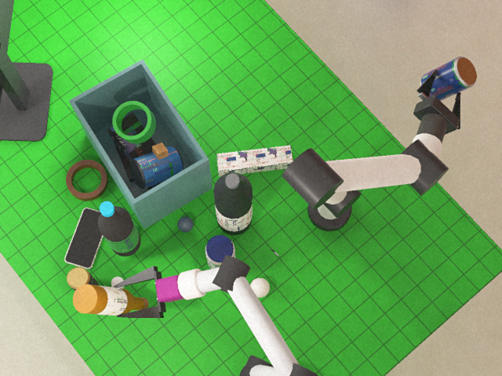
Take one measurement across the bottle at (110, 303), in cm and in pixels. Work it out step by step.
True span ≈ 5.6 cm
Endpoints: (109, 314), (112, 287)
Span in the image = √((112 − 109)² + (314 − 287)²) = 27 px
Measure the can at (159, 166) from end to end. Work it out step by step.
True span ≈ 12.2 cm
Endpoints: (132, 175), (181, 159)
Span in the image = √((181 − 132)² + (175 − 159)²) = 52 px
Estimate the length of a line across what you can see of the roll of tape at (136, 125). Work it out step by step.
True span ≈ 10.3 cm
Endpoints: (118, 107), (149, 138)
Span in the image = √((149 − 118)² + (138 − 107)²) = 44 px
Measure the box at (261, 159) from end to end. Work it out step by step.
True span ≈ 18.5 cm
Endpoints: (218, 165), (291, 156)
Span in the image = √((291 − 218)² + (165 − 156)²) = 74 px
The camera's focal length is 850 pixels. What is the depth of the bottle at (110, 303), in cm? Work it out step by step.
Depth = focal length × true span ÷ span in the image = 850 × 5.6 ÷ 27 = 176.3 cm
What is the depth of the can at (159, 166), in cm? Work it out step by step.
Depth = focal length × true span ÷ span in the image = 850 × 12.2 ÷ 52 = 199.4 cm
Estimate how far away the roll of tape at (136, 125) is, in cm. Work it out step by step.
Depth = focal length × true span ÷ span in the image = 850 × 10.3 ÷ 44 = 199.0 cm
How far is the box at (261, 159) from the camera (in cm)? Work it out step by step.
Depth = focal length × true span ÷ span in the image = 850 × 18.5 ÷ 74 = 212.5 cm
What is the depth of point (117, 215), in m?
1.872
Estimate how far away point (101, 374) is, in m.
2.011
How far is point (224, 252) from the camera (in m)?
1.978
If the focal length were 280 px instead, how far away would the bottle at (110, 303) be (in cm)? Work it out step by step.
Depth = focal length × true span ÷ span in the image = 280 × 5.6 ÷ 27 = 58.1 cm
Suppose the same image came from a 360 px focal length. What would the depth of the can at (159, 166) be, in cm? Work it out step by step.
Depth = focal length × true span ÷ span in the image = 360 × 12.2 ÷ 52 = 84.5 cm
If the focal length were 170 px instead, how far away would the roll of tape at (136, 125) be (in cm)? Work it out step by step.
Depth = focal length × true span ÷ span in the image = 170 × 10.3 ÷ 44 = 39.8 cm
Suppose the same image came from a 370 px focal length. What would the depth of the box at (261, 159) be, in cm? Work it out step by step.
Depth = focal length × true span ÷ span in the image = 370 × 18.5 ÷ 74 = 92.5 cm
